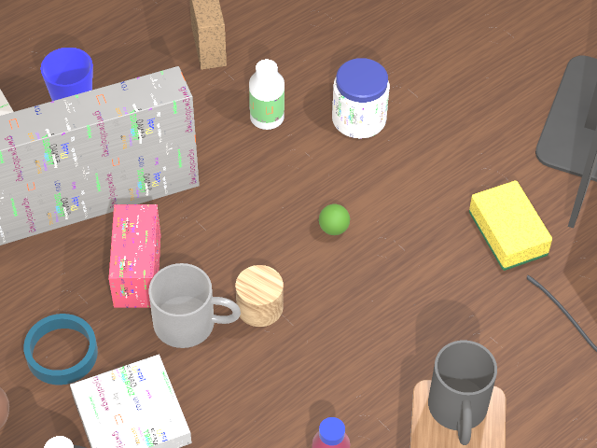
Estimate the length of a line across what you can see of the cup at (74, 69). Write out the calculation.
True span ≈ 7.0 cm
Edges: (44, 78), (91, 65)
Apparent span = √((91 − 44)² + (78 − 65)²) = 49 px
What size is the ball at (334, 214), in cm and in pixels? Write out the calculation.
True span ≈ 4.0 cm
Edges: (334, 204), (334, 234)
Apparent span = 234 − 204 = 30 px
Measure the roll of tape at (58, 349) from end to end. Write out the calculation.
True span ≈ 9.0 cm
Edges: (26, 360), (94, 338)
Apparent span = √((94 − 26)² + (360 − 338)²) = 71 px
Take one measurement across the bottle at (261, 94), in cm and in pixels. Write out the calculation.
True span ≈ 4.9 cm
Edges: (249, 94), (284, 94)
Apparent span = 284 − 249 = 35 px
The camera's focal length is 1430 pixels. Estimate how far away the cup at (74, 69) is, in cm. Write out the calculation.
Depth = focal length × true span ÷ apparent span = 1430 × 7.0 ÷ 49 = 204.3 cm
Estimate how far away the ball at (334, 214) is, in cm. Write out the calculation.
Depth = focal length × true span ÷ apparent span = 1430 × 4.0 ÷ 30 = 190.7 cm
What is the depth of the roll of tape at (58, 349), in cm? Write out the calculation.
Depth = focal length × true span ÷ apparent span = 1430 × 9.0 ÷ 71 = 181.3 cm
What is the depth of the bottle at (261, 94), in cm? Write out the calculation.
Depth = focal length × true span ÷ apparent span = 1430 × 4.9 ÷ 35 = 200.2 cm
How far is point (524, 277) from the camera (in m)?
1.92
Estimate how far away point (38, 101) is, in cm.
209.1
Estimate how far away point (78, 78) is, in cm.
206.2
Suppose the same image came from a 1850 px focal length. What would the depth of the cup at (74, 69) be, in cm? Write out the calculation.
Depth = focal length × true span ÷ apparent span = 1850 × 7.0 ÷ 49 = 264.3 cm
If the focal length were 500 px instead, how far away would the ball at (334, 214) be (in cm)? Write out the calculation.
Depth = focal length × true span ÷ apparent span = 500 × 4.0 ÷ 30 = 66.7 cm
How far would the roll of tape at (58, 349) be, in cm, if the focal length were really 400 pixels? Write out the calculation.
Depth = focal length × true span ÷ apparent span = 400 × 9.0 ÷ 71 = 50.7 cm
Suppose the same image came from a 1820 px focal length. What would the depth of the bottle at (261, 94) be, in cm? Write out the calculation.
Depth = focal length × true span ÷ apparent span = 1820 × 4.9 ÷ 35 = 254.8 cm
